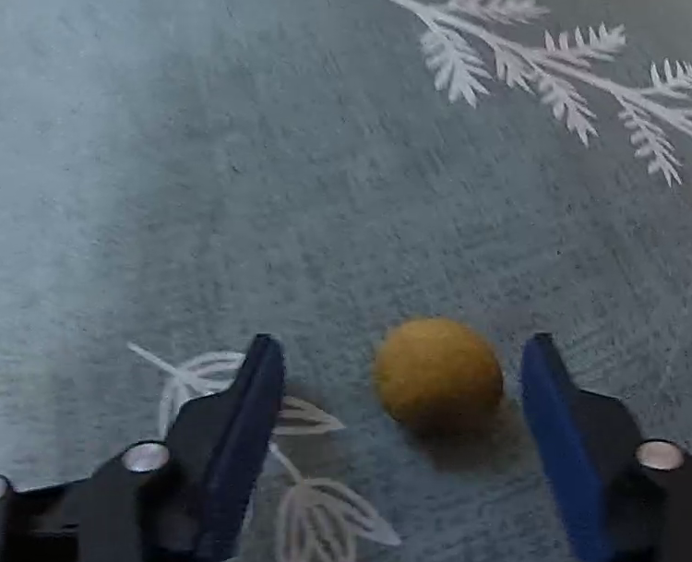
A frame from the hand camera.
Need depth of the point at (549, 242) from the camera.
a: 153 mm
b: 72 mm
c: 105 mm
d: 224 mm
a

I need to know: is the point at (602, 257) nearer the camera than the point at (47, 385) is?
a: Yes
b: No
b

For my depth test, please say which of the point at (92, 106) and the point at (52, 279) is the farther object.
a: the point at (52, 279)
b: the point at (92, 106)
b

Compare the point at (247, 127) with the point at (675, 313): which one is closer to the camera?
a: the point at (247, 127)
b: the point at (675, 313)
b

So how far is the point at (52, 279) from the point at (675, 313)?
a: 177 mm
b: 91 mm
a

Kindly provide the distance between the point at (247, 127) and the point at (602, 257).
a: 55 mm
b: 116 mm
b

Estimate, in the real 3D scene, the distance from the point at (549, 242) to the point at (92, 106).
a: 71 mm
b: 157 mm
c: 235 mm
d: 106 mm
b

